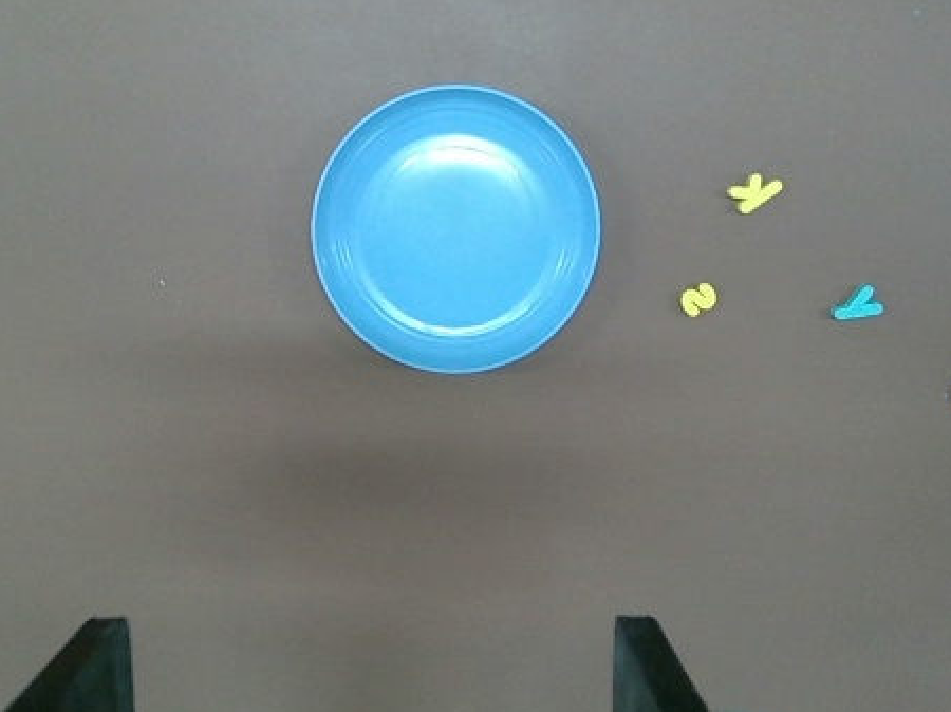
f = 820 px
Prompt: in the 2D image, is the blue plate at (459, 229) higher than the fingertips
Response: yes

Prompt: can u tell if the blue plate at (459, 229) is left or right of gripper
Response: right

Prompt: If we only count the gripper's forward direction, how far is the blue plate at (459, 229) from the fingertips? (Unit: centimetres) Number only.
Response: 42.4

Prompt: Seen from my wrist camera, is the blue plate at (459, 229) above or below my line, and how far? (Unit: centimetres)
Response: 9.4 up

